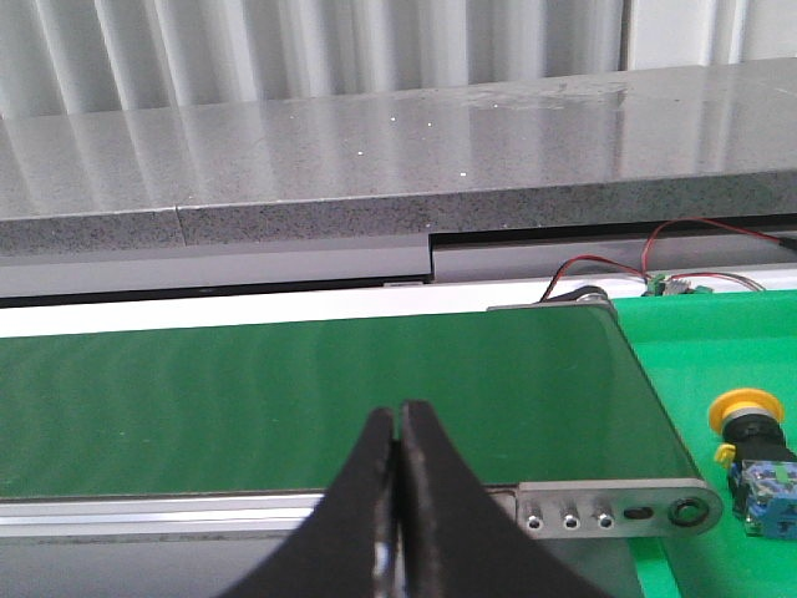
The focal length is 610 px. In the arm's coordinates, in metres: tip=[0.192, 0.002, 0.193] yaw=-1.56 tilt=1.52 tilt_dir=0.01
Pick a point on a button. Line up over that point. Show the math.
Button: pixel (754, 460)
Where the gripper would land: below the image
Offset right in the image ≈ 0.165 m
Offset up in the image ≈ 0.160 m
Image right, in the arm's axes = (cos(yaw), sin(yaw)) = (cos(-1.56), sin(-1.56)) = (0.011, -1.000)
Image up, in the arm's axes = (-sin(yaw), cos(yaw)) = (1.000, 0.011)
Move = offset right × image right + offset up × image up = 0.165 × (0.011, -1.000) + 0.160 × (1.000, 0.011) = (0.162, -0.163) m
New position = tip + move = (0.192, 0.002) + (0.162, -0.163) = (0.354, -0.161) m
Distance to move = √(0.162² + (-0.163)²) = 0.230 m
Lined up already (within 0.02 m)? 0.230 ≥ 0.02, so no
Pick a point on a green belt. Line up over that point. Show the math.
Green belt: pixel (313, 399)
Where the gripper would land: below the image
Offset right in the image ≈ -0.059 m
Offset up in the image ≈ 0.183 m
Image right, in the arm's axes = (cos(yaw), sin(yaw)) = (cos(-1.56), sin(-1.56)) = (0.011, -1.000)
Image up, in the arm's axes = (-sin(yaw), cos(yaw)) = (1.000, 0.011)
Move = offset right × image right + offset up × image up = -0.059 × (0.011, -1.000) + 0.183 × (1.000, 0.011) = (0.182, 0.061) m
New position = tip + move = (0.192, 0.002) + (0.182, 0.061) = (0.374, 0.063) m
Distance to move = √(0.182² + 0.061²) = 0.192 m
Lined up already (within 0.02 m)? 0.192 ≥ 0.02, so no
